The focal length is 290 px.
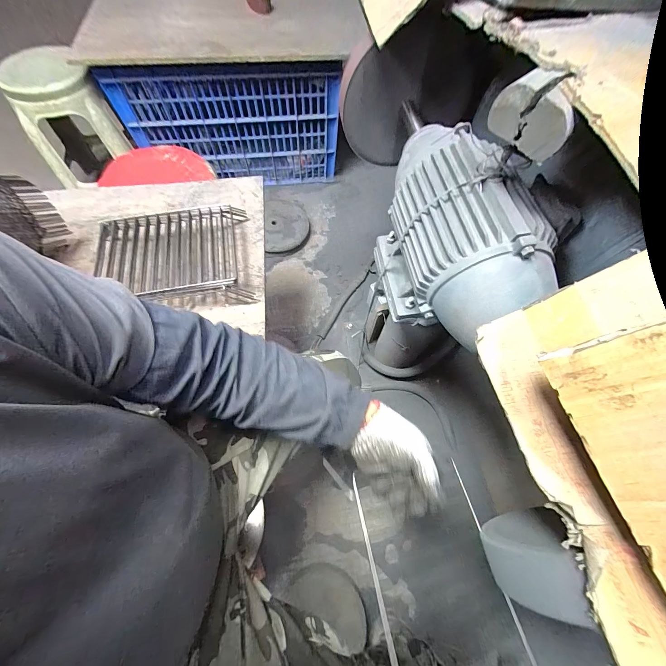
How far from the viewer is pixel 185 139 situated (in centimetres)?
116.1

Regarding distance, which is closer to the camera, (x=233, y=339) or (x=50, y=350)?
(x=50, y=350)

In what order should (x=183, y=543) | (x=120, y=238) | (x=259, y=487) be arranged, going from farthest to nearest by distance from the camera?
1. (x=120, y=238)
2. (x=259, y=487)
3. (x=183, y=543)

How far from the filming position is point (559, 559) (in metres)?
0.255

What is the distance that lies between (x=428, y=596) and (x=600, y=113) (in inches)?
50.06

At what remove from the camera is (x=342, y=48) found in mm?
984

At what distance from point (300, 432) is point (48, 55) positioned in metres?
1.507

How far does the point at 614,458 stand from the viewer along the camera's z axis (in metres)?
0.202

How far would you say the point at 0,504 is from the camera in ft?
0.545

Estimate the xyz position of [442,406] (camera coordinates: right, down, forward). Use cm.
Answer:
(35.6, 23.7, 94.9)

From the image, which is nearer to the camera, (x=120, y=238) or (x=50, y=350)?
(x=50, y=350)

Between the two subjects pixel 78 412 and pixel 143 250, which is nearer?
pixel 78 412

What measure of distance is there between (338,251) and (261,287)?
0.725 metres

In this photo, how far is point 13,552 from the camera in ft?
0.554

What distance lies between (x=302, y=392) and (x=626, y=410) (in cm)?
29.0

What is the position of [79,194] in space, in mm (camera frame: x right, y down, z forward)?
(-576, -315, 664)

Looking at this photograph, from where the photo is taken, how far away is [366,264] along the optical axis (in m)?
1.170

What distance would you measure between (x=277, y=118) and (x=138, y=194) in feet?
2.449

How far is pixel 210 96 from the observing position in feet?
3.433

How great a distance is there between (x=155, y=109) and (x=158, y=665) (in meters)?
1.468

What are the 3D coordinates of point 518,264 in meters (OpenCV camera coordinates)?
(0.237, -0.088, 0.375)

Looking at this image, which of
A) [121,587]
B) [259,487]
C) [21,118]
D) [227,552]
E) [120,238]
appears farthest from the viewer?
[21,118]

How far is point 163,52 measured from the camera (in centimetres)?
99.2
